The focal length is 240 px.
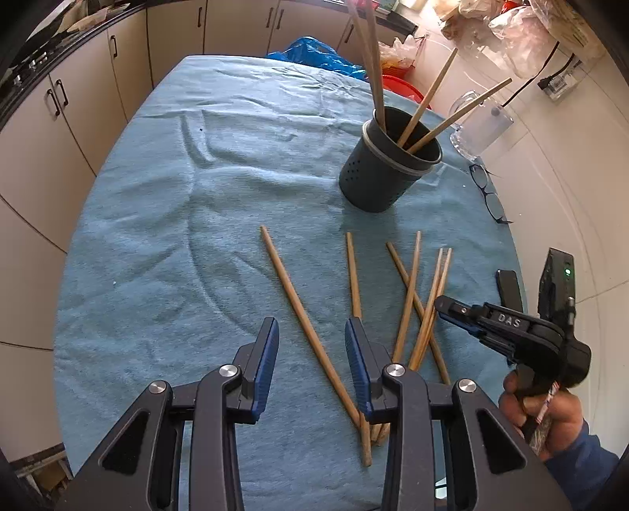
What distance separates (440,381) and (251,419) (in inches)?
9.71

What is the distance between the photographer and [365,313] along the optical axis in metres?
0.23

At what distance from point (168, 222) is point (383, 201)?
0.743 ft

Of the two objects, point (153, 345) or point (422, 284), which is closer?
point (153, 345)

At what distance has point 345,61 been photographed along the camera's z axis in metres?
0.57

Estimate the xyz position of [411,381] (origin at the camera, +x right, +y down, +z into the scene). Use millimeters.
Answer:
(33, 40, 69)

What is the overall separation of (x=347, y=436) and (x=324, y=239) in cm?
19.7

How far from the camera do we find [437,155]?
205 millimetres

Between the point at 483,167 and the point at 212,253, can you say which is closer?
the point at 212,253

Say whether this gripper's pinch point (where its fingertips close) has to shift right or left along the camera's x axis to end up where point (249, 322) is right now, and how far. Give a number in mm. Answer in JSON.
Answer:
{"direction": "left", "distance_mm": 54}

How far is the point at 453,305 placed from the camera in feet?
0.70

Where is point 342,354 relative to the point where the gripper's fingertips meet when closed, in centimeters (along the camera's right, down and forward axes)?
(2.8, 5.0, 7.9)

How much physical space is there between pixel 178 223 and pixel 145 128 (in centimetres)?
17.0

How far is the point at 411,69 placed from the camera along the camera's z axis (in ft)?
2.74

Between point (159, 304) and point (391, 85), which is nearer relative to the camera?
point (159, 304)

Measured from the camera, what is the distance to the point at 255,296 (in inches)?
8.10

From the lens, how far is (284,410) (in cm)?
17.7

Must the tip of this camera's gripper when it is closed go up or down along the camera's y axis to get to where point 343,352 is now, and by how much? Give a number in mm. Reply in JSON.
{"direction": "down", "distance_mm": 48}

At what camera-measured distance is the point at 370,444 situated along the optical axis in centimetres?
17.4

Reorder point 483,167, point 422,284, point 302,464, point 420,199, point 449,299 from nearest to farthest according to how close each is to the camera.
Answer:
point 302,464, point 449,299, point 422,284, point 420,199, point 483,167

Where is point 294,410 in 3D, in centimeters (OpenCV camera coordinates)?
(-1.6, 12.8, 18.0)

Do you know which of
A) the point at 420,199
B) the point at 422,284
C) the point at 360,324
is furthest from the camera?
the point at 420,199

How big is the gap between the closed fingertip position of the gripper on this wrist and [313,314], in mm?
86

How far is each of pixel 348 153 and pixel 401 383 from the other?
29.9cm

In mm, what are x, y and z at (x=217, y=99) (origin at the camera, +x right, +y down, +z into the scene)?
(-140, -240, 276)

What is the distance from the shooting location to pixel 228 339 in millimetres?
187

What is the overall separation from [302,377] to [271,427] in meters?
0.05
